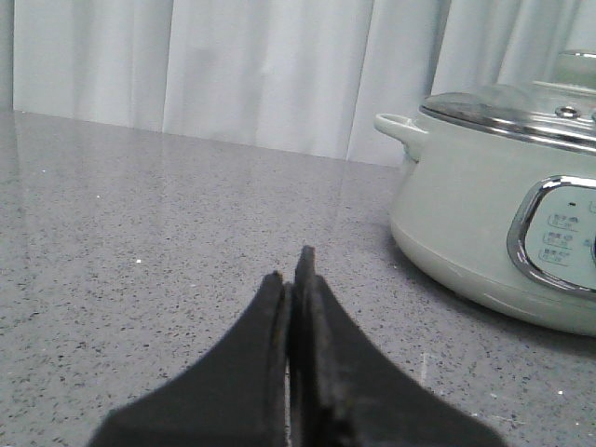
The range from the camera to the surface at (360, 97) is 744 millimeters.
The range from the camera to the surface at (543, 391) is 266 millimeters.
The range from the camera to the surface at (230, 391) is 65 millimeters.
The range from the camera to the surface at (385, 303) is 337 millimeters.
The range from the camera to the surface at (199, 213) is 454 millimeters.
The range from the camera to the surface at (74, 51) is 739 millimeters.
